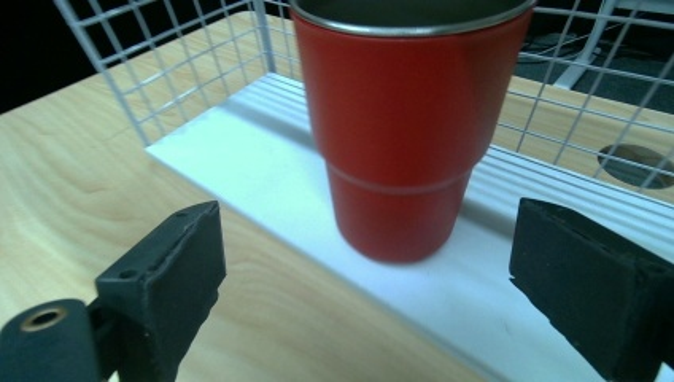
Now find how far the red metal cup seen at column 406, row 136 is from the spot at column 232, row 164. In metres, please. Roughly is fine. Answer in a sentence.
Taking depth into account, the spot at column 232, row 164 and the red metal cup seen at column 406, row 136 are 0.18 m apart.
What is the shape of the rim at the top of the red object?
Circular
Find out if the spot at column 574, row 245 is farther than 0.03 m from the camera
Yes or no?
Yes.
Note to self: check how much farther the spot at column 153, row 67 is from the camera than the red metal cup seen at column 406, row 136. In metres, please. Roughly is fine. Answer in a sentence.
Along the optical axis, the spot at column 153, row 67 is offset behind the red metal cup seen at column 406, row 136 by 0.31 m.
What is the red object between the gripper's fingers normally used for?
Holding drinks
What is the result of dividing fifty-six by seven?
Eight
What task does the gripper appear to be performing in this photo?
Reaching to grasp a cup
